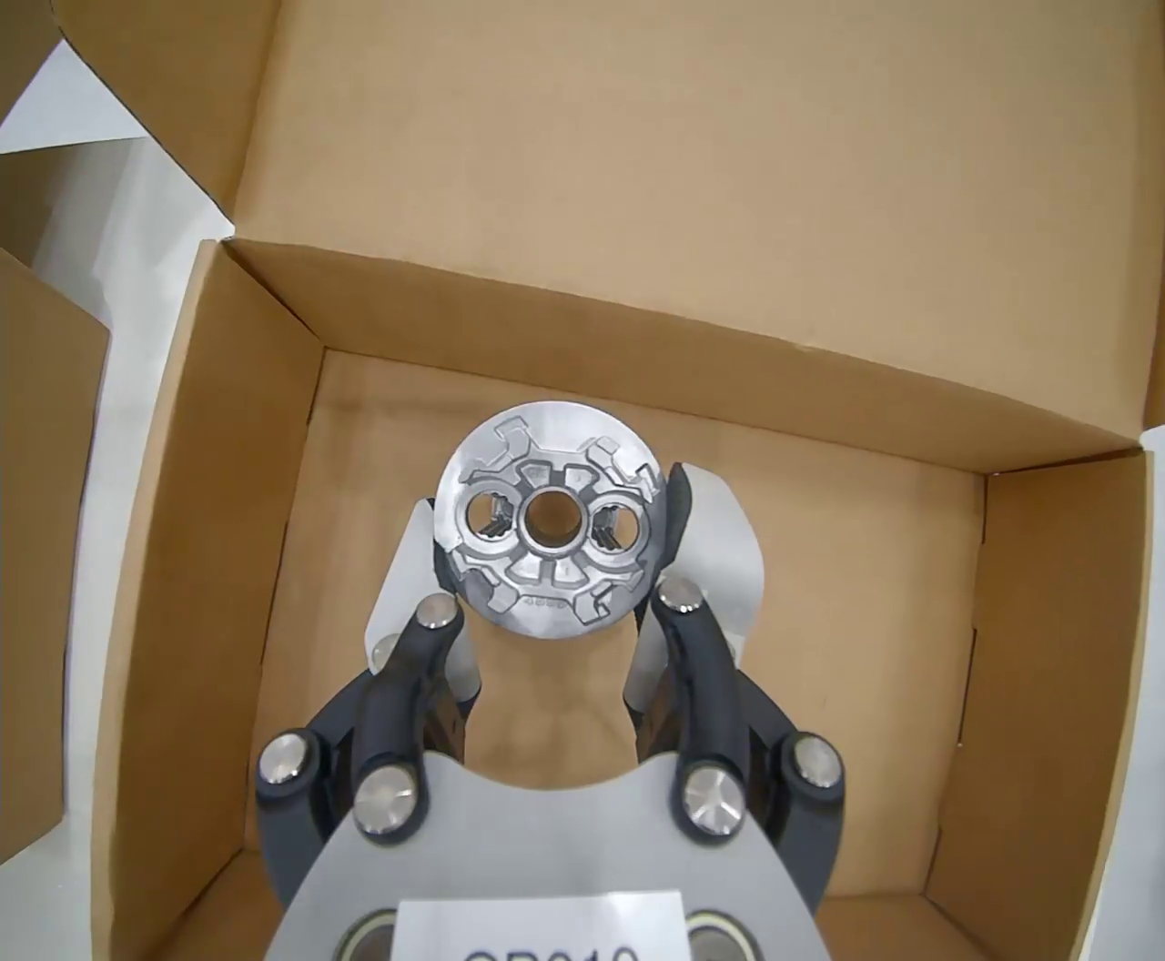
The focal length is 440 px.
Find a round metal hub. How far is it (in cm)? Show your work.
Position in the image: (535, 469)
Edge pixels: (549, 401), (549, 638)
Size in the image = 638 − 401 = 237 px
Real size ≈ 5.9 cm
Depth = focal length × real size / size in the image = 440 × 5.9 / 237 = 11.0 cm
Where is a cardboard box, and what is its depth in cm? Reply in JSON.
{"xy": [856, 258], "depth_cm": 13.1}
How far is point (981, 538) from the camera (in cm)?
20.4
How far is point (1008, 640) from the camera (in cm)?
18.2
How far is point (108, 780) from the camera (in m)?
0.103
